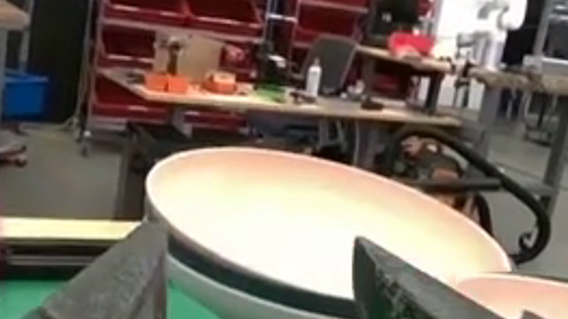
**Question:** Which would the camera see as farther away: the spot at pixel (541, 3) or the spot at pixel (48, 7)?
**Answer:** the spot at pixel (541, 3)

**Question:** Which would the camera see as farther away: the spot at pixel (558, 35) or the spot at pixel (366, 82)?
**Answer:** the spot at pixel (558, 35)

**Question:** Which would the camera see as farther away: the spot at pixel (255, 57) or the spot at pixel (337, 223)?
**Answer:** the spot at pixel (255, 57)

